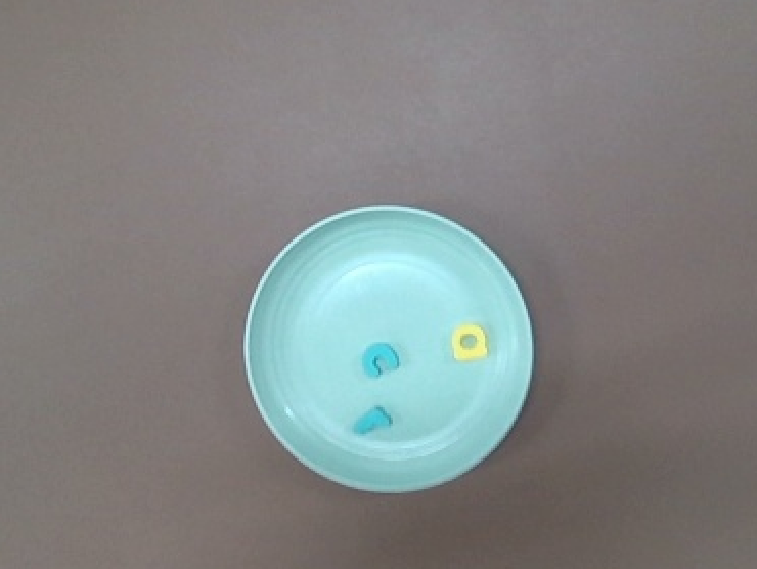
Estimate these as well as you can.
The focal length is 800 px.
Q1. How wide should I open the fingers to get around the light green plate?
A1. approximately 19.7 cm

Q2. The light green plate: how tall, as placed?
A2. approximately 2.2 cm

